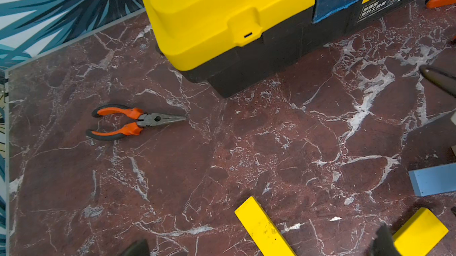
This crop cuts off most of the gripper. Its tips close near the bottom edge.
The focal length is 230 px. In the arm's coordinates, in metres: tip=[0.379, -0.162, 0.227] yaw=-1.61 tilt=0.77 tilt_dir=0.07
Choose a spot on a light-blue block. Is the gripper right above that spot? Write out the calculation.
Light-blue block: at (445, 178)
Where the gripper would land: (275, 212)
Error right in the picture ≈ 0.201 m
Error up in the picture ≈ 0.037 m
Picture right, in the arm's axes = (cos(yaw), sin(yaw)) = (cos(-1.61), sin(-1.61)) = (-0.039, -0.999)
Picture up, in the arm's axes = (-sin(yaw), cos(yaw)) = (0.999, -0.039)
Move = error right · picture right + error up · picture up = 0.201 · (-0.039, -0.999) + 0.037 · (0.999, -0.039) = (0.029, -0.202) m
Goal = tip + move = (0.379, -0.162) + (0.029, -0.202) = (0.408, -0.364) m
Length of the move = √(0.029² + (-0.202)²) = 0.204 m
Lined up (within 0.02 m)? 0.204 ≥ 0.02, so no
